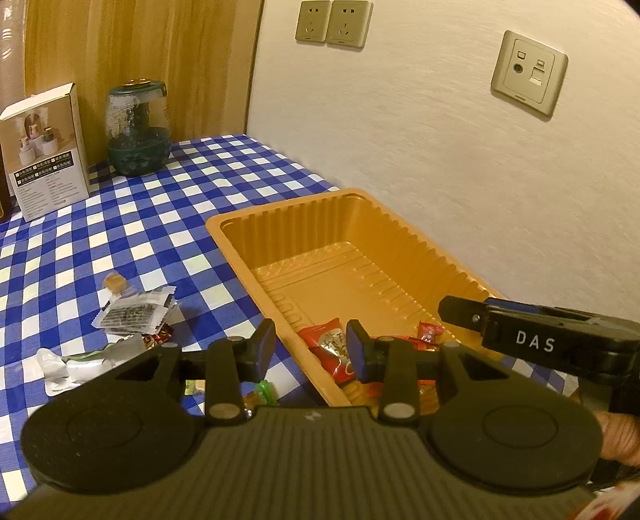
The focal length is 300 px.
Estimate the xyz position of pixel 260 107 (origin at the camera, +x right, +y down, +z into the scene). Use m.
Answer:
(-0.120, -0.342, 0.635)

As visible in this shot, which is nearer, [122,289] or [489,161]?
[122,289]

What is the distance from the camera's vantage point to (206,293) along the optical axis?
301 mm

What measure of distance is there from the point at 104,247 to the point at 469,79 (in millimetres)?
521

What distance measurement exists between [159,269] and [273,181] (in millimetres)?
273

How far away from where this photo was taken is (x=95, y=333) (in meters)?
0.230

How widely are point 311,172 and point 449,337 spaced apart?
394mm

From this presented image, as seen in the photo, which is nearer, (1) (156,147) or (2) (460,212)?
(2) (460,212)

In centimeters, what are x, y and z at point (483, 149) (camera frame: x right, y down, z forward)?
(22.1, -13.3, 32.1)

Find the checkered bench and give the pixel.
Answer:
[120, 224]

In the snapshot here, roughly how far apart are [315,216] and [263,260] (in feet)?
0.279

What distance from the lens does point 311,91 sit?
0.508m

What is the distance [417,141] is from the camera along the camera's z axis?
1.285ft

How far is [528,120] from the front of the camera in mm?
259

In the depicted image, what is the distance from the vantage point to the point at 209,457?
45 mm

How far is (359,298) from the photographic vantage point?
0.330 metres

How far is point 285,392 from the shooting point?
23.0 centimetres

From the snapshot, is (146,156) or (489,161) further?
(146,156)
